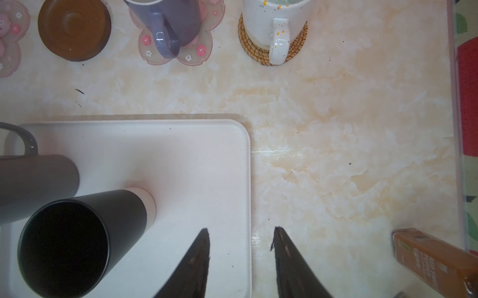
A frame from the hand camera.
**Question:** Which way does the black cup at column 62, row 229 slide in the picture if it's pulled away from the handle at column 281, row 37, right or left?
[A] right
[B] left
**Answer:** [B] left

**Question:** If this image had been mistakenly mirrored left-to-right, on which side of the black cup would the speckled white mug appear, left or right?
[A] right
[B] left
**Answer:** [B] left

